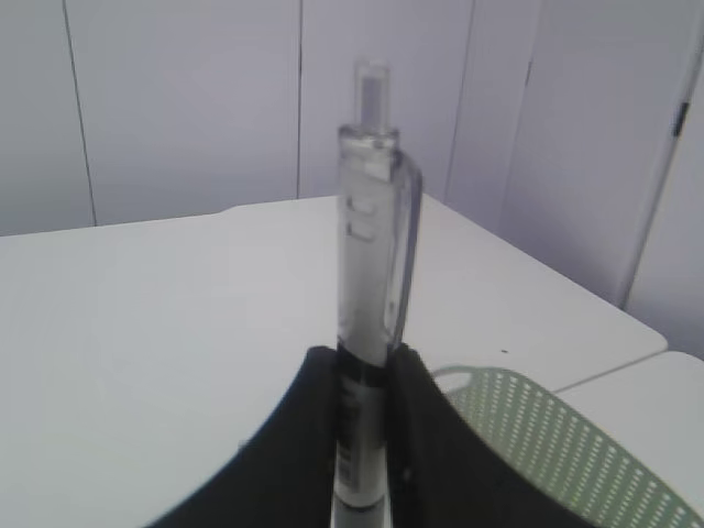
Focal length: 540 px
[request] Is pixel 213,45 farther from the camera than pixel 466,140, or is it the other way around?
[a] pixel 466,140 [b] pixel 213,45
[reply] a
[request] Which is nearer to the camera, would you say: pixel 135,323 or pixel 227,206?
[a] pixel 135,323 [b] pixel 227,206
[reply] a
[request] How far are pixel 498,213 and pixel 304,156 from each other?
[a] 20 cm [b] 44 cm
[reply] b
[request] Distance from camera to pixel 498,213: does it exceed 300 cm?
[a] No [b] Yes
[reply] a
